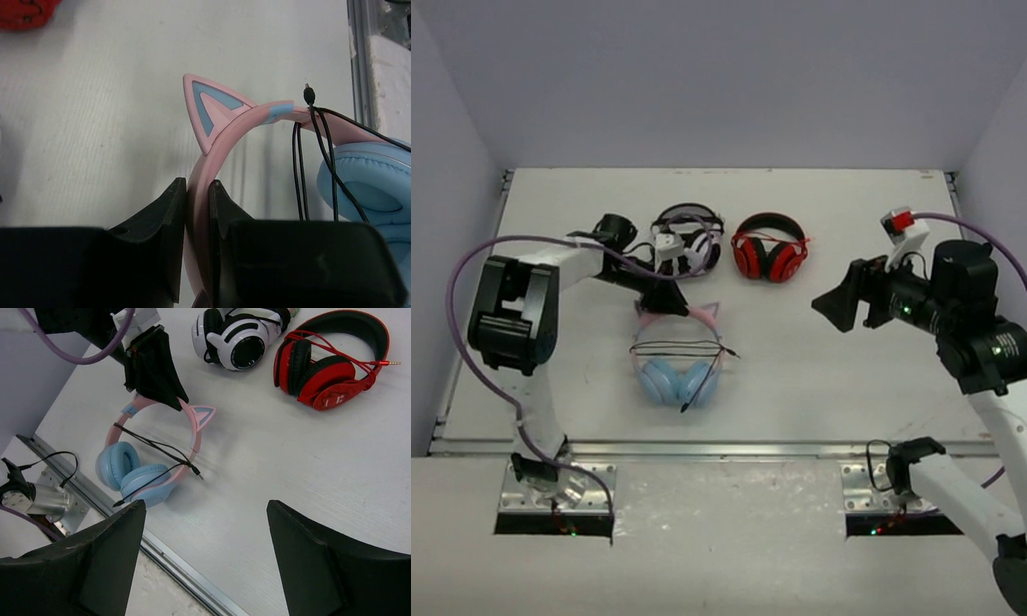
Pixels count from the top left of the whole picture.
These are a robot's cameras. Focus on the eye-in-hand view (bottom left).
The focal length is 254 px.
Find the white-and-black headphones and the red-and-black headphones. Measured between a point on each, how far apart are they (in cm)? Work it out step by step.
White-and-black headphones: pixel (241, 337), depth ≈ 42.6 cm
Red-and-black headphones: pixel (330, 362), depth ≈ 35.9 cm
Gap across the image ≈ 13.9 cm
Depth gap = 42.6 − 35.9 = 6.7 cm
Straight-line distance = √(gap across the image² + depth gap²) = √(13.9² + 6.7²) = 15.4 cm
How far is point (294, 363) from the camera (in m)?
0.380
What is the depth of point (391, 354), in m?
0.411
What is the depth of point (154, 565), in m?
0.462
